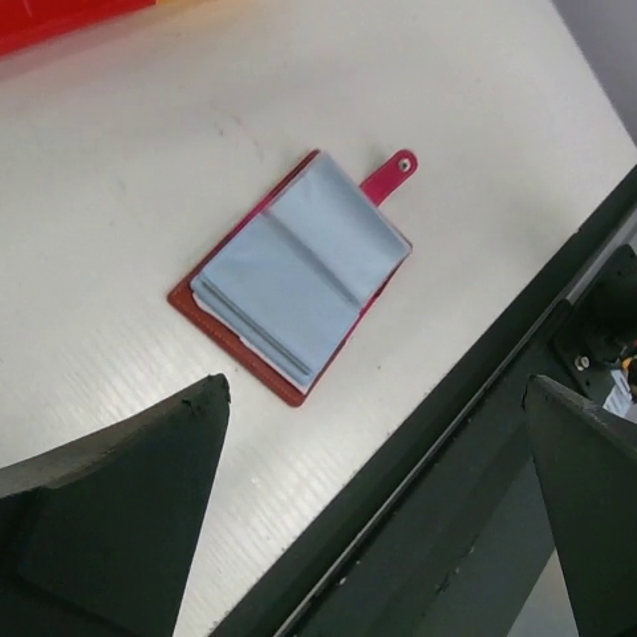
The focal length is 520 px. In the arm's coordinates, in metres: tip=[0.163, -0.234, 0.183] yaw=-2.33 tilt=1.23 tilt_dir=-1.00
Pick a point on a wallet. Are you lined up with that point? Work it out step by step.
Wallet: at (292, 279)
Spot straight below the gripper: (204, 426)
Gap right in the image ≈ 0.046 m
Gap up in the image ≈ 0.094 m
Image right, in the arm's axes = (cos(yaw), sin(yaw)) = (cos(-2.33), sin(-2.33)) = (-0.688, -0.725)
Image up, in the arm's axes = (-sin(yaw), cos(yaw)) = (0.725, -0.688)
Move = gap right × image right + gap up × image up = 0.046 × (-0.688, -0.725) + 0.094 × (0.725, -0.688) = (0.037, -0.098) m
New position = tip + move = (0.163, -0.234) + (0.037, -0.098) = (0.200, -0.332) m
Distance to move = √(0.037² + (-0.098)²) = 0.105 m
Lined up (within 0.02 m)? 0.105 ≥ 0.02, so no
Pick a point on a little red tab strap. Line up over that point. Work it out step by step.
Little red tab strap: at (398, 169)
Spot straight below the gripper: (204, 426)
Gap right in the image ≈ 0.127 m
Gap up in the image ≈ 0.199 m
Image right, in the arm's axes = (cos(yaw), sin(yaw)) = (cos(-2.33), sin(-2.33)) = (-0.688, -0.725)
Image up, in the arm's axes = (-sin(yaw), cos(yaw)) = (0.725, -0.688)
Move = gap right × image right + gap up × image up = 0.127 × (-0.688, -0.725) + 0.199 × (0.725, -0.688) = (0.057, -0.229) m
New position = tip + move = (0.163, -0.234) + (0.057, -0.229) = (0.220, -0.463) m
Distance to move = √(0.057² + (-0.229)²) = 0.236 m
Already lined up (within 0.02 m)? 0.236 ≥ 0.02, so no
